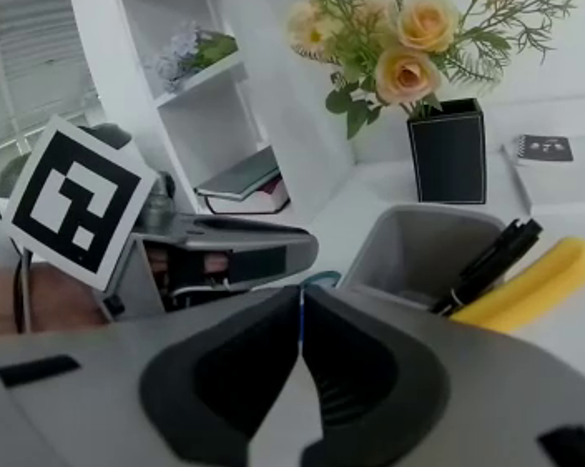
Q: Please tell me whether point (x=464, y=246) or point (x=301, y=77) is farther from the camera.
A: Point (x=301, y=77), I'd say.
Q: Based on this photo, what's the distance between point (x=301, y=77) and point (x=178, y=27) (centimeters)?
A: It comes to 33 cm.
Q: How much more remote from the camera is point (x=226, y=221) than point (x=358, y=338) (centimeters)?
A: Roughly 12 cm.
Q: Point (x=388, y=253) nearer to the lens than point (x=501, y=245)?
A: No.
Q: What's the spatial distance between point (x=358, y=338) and point (x=226, y=221) (centimeters)?
A: Looks like 14 cm.
Q: Distance from camera to point (x=178, y=27): does it exceed 30 cm?
A: Yes.
